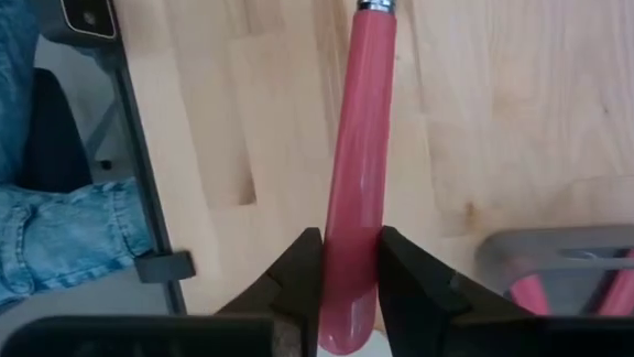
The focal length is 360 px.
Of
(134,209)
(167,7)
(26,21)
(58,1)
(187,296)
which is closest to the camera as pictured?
(58,1)

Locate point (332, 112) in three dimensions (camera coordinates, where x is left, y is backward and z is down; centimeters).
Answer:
(-1.2, -27.3, -5.0)

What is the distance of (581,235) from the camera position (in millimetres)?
243

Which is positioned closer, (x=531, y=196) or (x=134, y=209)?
(x=531, y=196)

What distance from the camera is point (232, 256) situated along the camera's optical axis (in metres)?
0.315

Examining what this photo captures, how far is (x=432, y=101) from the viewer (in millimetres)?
257

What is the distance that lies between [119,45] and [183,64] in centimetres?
5.6

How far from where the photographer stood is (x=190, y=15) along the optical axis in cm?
27.8

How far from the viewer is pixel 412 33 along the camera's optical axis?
25.1cm

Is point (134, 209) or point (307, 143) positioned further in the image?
point (134, 209)

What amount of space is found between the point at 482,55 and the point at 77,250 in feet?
1.803

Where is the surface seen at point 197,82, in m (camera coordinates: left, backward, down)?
(0.097, -0.289, -0.079)

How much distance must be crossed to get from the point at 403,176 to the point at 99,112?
1029mm

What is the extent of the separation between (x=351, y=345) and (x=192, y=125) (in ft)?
0.816

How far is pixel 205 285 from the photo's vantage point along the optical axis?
0.327 m

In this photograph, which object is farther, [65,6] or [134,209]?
[134,209]

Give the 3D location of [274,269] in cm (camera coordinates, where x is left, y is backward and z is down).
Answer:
(0.9, -7.6, 1.9)

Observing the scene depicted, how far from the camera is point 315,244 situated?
0.091 meters

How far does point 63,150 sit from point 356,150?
2.347 feet

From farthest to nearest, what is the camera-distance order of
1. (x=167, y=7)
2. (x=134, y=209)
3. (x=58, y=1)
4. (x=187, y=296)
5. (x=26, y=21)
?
(x=26, y=21) → (x=134, y=209) → (x=187, y=296) → (x=167, y=7) → (x=58, y=1)

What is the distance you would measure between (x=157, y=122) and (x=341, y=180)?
0.838ft

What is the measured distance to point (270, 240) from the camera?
0.998 ft

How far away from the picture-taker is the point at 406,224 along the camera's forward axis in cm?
27.7
